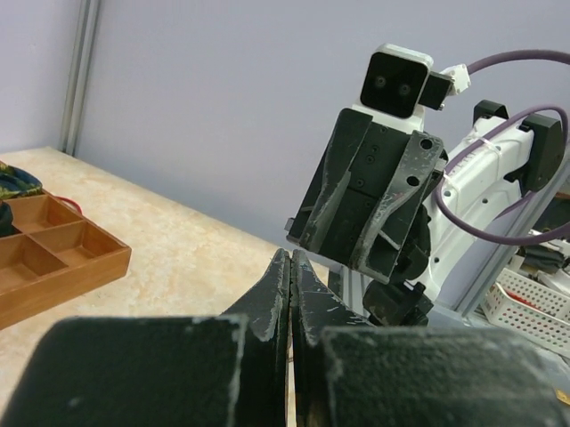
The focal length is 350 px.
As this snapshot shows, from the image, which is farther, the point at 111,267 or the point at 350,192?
the point at 111,267

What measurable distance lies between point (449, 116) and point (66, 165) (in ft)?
2.645

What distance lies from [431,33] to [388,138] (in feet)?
1.770

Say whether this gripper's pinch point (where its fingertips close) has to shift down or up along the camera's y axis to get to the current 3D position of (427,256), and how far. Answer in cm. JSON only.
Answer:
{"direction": "down", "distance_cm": 2.6}

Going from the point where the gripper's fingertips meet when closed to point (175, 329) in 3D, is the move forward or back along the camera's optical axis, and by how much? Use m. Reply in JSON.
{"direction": "back", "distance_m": 0.116}

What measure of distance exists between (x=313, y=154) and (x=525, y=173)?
1.330 feet

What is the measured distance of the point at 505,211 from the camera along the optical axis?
0.476 metres

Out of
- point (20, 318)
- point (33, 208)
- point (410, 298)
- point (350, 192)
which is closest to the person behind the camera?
point (350, 192)

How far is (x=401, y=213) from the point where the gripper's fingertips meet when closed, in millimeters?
99

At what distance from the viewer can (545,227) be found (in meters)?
1.180

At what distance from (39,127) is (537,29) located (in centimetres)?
101.1

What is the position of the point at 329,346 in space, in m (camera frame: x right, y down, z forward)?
(0.004, 0.013, 0.033)

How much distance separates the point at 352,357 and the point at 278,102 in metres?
0.743

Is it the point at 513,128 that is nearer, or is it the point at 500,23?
the point at 513,128

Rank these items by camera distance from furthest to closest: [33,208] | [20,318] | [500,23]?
[500,23]
[33,208]
[20,318]

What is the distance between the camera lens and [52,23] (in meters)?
0.681

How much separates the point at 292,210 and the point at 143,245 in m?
0.331

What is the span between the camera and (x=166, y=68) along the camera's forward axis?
752 mm

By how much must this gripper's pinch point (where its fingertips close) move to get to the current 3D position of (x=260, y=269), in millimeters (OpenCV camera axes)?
(-56, 86, 516)

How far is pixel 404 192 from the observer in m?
0.206

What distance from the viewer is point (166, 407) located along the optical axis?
0.095ft

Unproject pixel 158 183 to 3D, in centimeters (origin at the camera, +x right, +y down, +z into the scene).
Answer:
(-31.3, -7.3, 83.1)

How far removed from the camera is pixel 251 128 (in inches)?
29.79

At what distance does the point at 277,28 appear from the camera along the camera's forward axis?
691 millimetres

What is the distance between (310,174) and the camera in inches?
30.01

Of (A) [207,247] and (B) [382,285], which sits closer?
(B) [382,285]

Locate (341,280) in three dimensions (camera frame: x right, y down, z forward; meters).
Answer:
(0.113, 0.145, 0.759)
